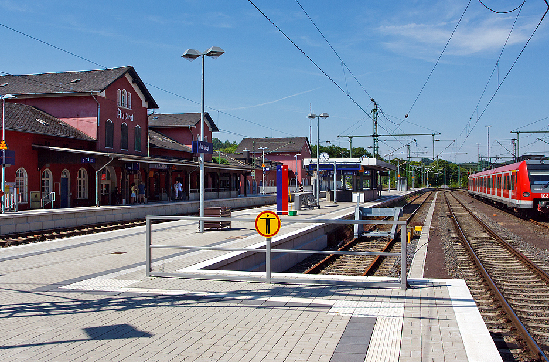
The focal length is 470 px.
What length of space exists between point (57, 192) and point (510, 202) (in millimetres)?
26154

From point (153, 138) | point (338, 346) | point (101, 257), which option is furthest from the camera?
point (153, 138)

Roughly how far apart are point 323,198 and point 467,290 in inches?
1662

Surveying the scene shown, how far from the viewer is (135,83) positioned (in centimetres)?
3600

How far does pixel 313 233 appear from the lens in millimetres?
16377

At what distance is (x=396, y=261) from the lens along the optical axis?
13873 mm

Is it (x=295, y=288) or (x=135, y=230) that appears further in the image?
(x=135, y=230)

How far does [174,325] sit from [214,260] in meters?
4.03

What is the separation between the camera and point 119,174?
32.9m

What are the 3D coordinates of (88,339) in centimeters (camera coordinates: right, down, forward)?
(-200, 171, 498)

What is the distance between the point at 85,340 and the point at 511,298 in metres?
7.07

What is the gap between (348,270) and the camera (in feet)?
40.0

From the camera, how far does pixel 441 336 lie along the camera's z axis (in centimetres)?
505

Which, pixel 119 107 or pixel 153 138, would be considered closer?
pixel 119 107

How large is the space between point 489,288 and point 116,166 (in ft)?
91.3

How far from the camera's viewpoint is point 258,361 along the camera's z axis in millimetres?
4403

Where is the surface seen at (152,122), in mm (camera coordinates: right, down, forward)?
(-13229, -6354, 50008)

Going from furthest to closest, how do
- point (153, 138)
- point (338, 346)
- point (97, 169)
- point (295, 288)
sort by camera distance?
point (153, 138), point (97, 169), point (295, 288), point (338, 346)

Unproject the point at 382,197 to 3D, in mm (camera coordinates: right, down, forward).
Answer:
(11356, 1721, 49856)

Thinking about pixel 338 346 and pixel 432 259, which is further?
pixel 432 259

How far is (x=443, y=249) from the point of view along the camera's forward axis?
49.2 feet

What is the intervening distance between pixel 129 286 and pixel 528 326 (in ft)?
19.7

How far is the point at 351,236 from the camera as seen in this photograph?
813 inches
